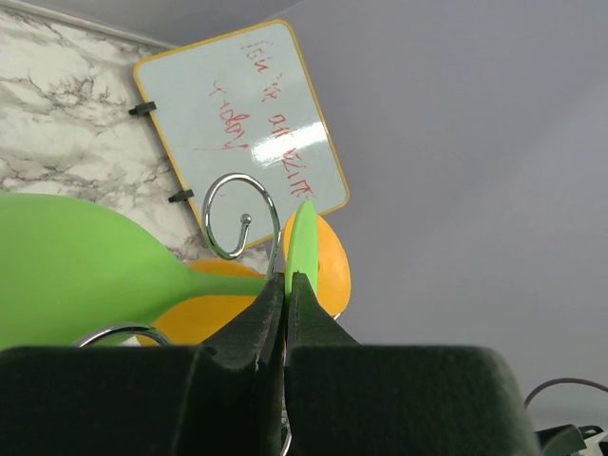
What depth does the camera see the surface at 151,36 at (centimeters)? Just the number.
67.0
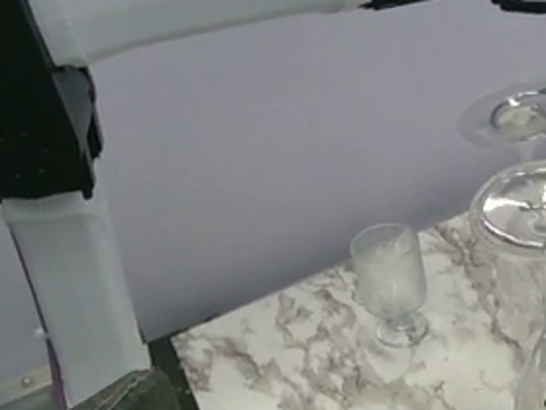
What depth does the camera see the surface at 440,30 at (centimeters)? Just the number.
90.3
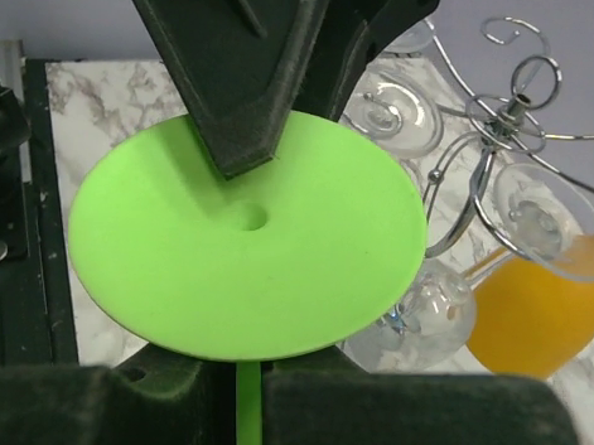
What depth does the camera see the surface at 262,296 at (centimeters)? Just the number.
8.5
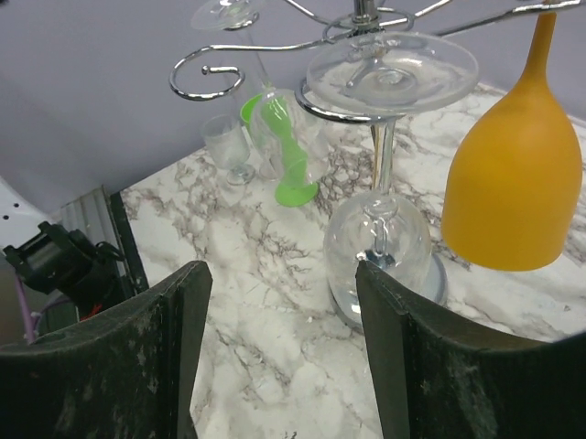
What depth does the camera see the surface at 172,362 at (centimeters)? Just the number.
10.4
